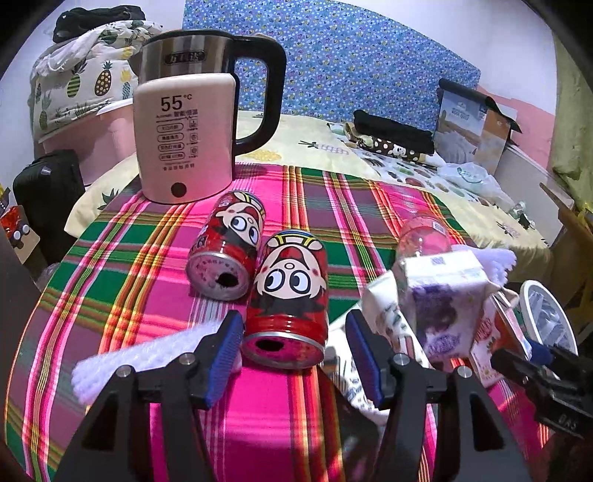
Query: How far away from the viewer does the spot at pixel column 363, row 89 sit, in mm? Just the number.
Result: 1016
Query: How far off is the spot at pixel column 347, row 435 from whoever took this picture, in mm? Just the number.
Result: 107
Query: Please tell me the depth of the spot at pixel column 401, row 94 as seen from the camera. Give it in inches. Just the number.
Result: 39.9
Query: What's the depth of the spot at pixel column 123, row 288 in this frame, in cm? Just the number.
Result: 15.4
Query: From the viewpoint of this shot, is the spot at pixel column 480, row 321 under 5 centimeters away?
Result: no
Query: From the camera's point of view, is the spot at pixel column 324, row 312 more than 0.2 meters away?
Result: no
